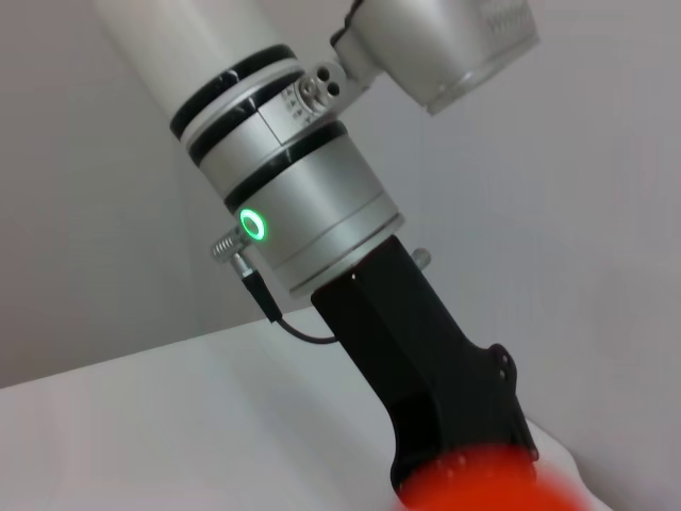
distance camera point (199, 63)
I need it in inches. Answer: Maybe 10.1in.
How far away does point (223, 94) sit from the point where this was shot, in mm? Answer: Approximately 259mm.
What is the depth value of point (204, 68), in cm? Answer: Point (204, 68) sits about 25.7cm away.
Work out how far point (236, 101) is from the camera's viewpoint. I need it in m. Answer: About 0.259m.
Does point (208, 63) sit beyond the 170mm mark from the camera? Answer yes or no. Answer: Yes
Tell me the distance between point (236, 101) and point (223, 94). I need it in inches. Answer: approx 0.2in
